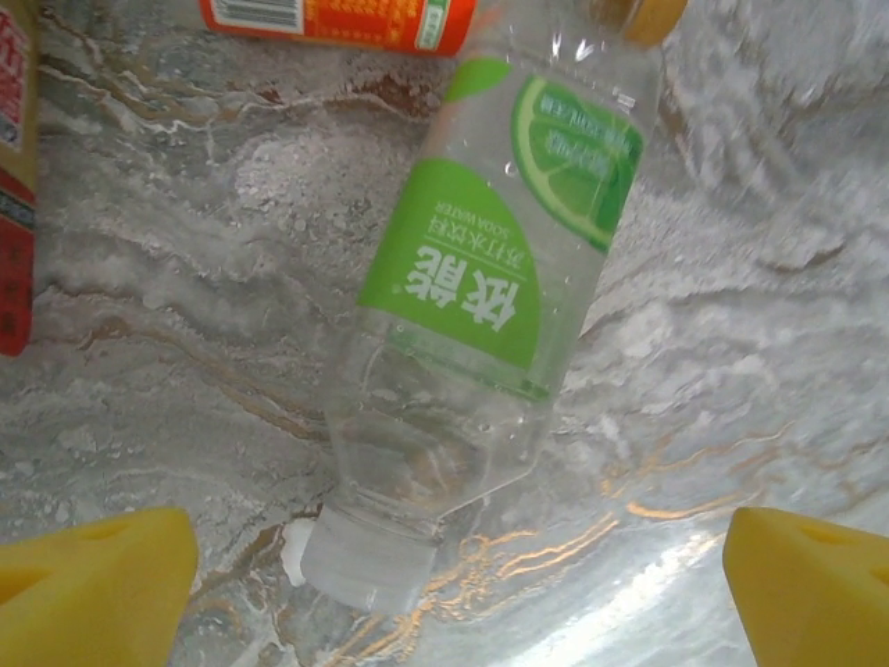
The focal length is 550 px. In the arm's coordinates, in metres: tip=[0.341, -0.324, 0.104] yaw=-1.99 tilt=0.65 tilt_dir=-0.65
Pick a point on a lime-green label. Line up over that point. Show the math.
Lime-green label: at (486, 320)
Where the gripper would land: (430, 508)
Gap right in the picture ≈ 0.011 m
Gap up in the picture ≈ 0.043 m
Picture right, in the arm's axes = (cos(yaw), sin(yaw)) = (cos(-1.99), sin(-1.99)) = (-0.407, -0.913)
Picture up, in the arm's axes = (-sin(yaw), cos(yaw)) = (0.913, -0.407)
Move = gap right × picture right + gap up × picture up = 0.011 × (-0.407, -0.913) + 0.043 × (0.913, -0.407) = (0.035, -0.028) m
Goal = tip + move = (0.341, -0.324) + (0.035, -0.028) = (0.376, -0.352) m
Distance to move = √(0.035² + (-0.028)²) = 0.045 m
Lined up already (within 0.02 m)? 0.045 ≥ 0.02, so no
